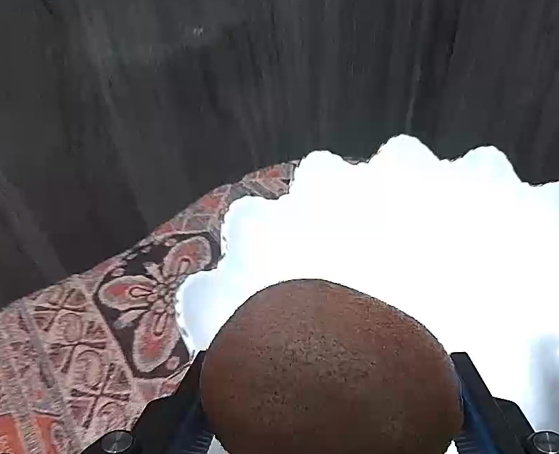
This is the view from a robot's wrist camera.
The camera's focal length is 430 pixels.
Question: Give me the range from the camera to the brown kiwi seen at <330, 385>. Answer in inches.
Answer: 3.0 inches

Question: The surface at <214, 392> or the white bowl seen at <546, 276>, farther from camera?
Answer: The white bowl seen at <546, 276>

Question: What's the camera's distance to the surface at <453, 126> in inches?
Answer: 17.3 inches

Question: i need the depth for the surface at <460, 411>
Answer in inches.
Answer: 3.3 inches

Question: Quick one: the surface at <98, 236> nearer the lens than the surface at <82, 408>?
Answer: No

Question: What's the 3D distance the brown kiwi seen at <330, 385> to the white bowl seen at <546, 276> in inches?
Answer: 9.5 inches

